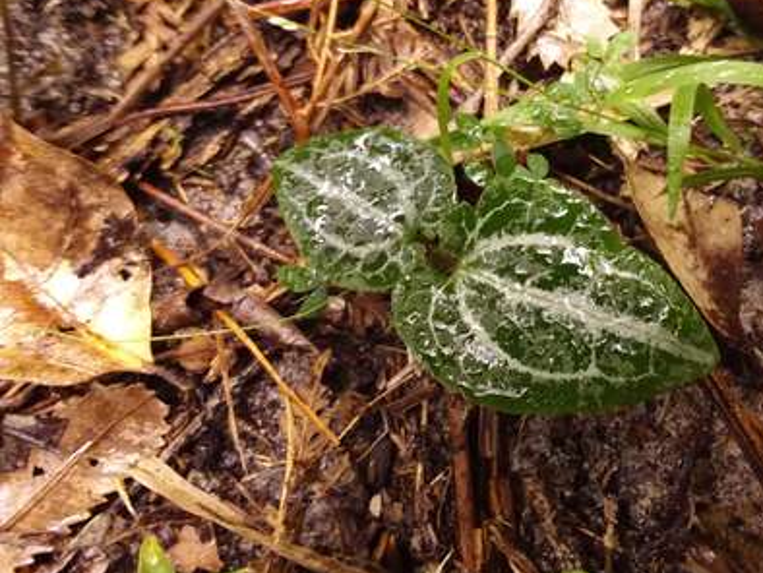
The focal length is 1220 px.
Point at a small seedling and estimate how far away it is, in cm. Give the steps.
Position in the image: (492, 275)
Edge pixels: (275, 171), (701, 376)
Size in the image = sqrt((701 - 275)**2 + (376 - 171)**2) = 473 px
Actual size ~ 8.9 cm
Depth = focal length * actual size / size in the image = 1220 * 8.9 / 473 = 23.0 cm
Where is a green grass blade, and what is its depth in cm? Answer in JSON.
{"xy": [750, 78], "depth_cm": 24.4}
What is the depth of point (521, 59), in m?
0.264
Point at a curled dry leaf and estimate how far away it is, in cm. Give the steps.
Position in the image: (696, 244)
Edge pixels: (638, 163), (740, 335)
Size in the image = sqrt((740 - 638)**2 + (335 - 163)**2) = 200 px
Actual size ~ 4.0 cm
Depth = focal length * actual size / size in the image = 1220 * 4.0 / 200 = 24.4 cm
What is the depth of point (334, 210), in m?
0.237
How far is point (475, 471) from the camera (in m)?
0.247
